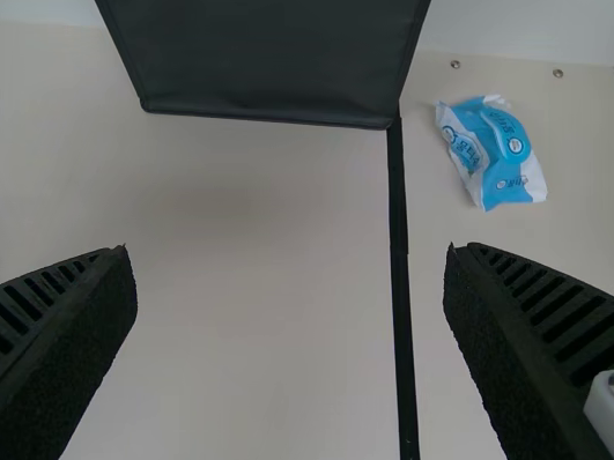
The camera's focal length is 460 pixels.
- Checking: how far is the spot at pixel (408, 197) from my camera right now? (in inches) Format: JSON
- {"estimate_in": 19.6}
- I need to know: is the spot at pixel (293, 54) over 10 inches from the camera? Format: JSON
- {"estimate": true}
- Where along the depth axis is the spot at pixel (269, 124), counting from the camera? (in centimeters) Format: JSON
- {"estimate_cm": 52.8}
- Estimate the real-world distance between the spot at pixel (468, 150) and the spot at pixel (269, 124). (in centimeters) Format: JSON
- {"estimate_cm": 22.6}
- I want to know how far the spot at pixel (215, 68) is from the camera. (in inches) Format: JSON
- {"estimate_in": 18.5}
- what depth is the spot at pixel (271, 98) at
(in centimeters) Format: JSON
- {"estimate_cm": 50.3}
